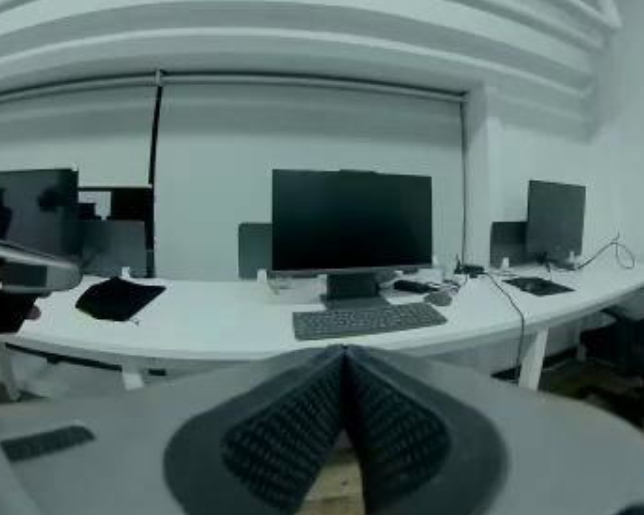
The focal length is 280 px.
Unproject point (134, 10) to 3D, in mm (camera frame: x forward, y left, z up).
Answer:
(940, 967, 1151)

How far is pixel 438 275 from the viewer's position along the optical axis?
1.16 m

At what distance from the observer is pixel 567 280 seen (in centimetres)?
105.4

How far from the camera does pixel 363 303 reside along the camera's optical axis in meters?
0.95

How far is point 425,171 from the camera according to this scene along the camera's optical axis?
60.18 inches

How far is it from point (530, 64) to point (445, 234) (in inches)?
48.52

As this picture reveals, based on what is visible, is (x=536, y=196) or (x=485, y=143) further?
(x=485, y=143)

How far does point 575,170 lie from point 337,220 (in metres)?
1.82

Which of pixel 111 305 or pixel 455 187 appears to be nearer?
pixel 111 305

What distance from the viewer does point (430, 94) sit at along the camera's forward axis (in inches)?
56.03

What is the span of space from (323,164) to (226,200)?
552 mm

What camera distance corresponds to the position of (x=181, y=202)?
1.41 m

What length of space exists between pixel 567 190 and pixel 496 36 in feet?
3.20

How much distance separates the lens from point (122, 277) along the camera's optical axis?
3.785ft

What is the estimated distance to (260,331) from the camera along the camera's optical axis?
76.3 cm

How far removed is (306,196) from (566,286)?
1.13 m

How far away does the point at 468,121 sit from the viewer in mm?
1443

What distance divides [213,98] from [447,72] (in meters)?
1.29

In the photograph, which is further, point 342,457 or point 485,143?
point 485,143

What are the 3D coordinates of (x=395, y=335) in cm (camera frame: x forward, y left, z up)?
(72.4, -18.6, -20.5)

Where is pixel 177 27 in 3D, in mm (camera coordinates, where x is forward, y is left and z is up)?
(1089, 780, 1139)
